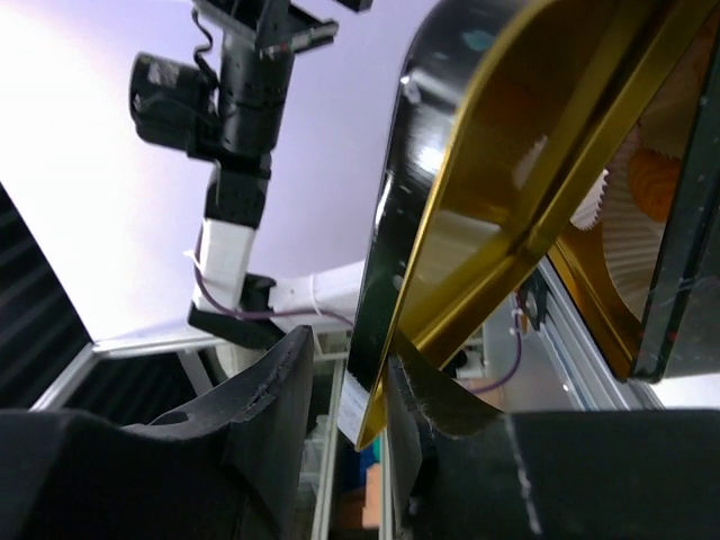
Operator: Estimate the camera's range to the surface at (28, 303).
[A] 258.5 cm [B] 535.1 cm
Robot: [A]
Operator: Give me the depth of the surface at (133, 407).
[A] 433.9 cm [B] 270.4 cm [C] 696.2 cm
Robot: [B]
Operator: please estimate depth for the surface at (291, 296)
[A] 60.8 cm [B] 103.0 cm
Robot: [A]
Operator: What's the range from the camera to the surface at (305, 349)?
[A] 12.1 cm [B] 81.3 cm [C] 22.8 cm [D] 43.0 cm
Robot: [A]
Operator: Could you figure out which of the surface at (604, 322) and the surface at (442, 64) is farther away?
[A] the surface at (604, 322) [B] the surface at (442, 64)
Robot: [A]
Operator: The surface at (119, 357) — depth?
[A] 391.8 cm [B] 116.1 cm [C] 213.3 cm [D] 63.2 cm
Robot: [B]
Operator: how far is it the surface at (442, 64) to the surface at (133, 407)
[A] 2452.8 cm [B] 618.6 cm [C] 310.7 cm [D] 1231.8 cm
Robot: [C]
